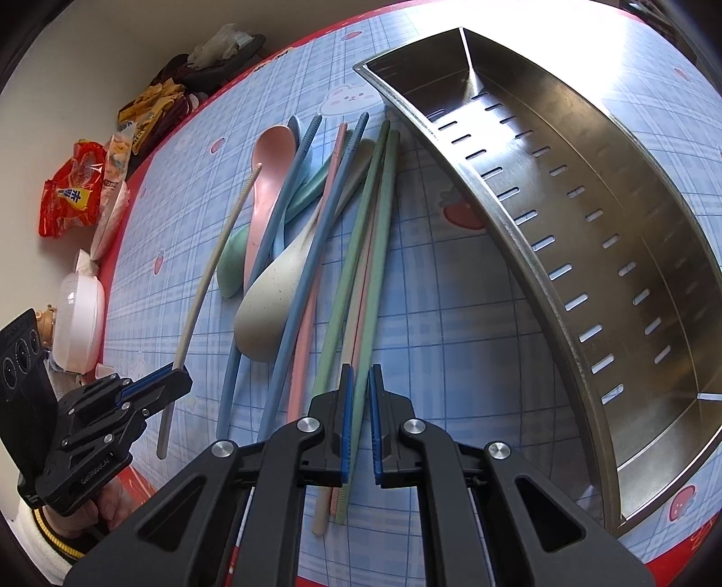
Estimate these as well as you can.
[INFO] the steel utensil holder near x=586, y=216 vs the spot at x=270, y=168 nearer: the steel utensil holder near x=586, y=216
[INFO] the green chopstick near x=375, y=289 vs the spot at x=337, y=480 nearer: the spot at x=337, y=480
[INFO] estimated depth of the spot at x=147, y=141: 0.496 meters
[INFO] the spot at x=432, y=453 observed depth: 0.066 meters
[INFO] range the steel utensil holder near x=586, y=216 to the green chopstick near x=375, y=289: 0.117 meters
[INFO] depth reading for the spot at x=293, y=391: 0.137 meters
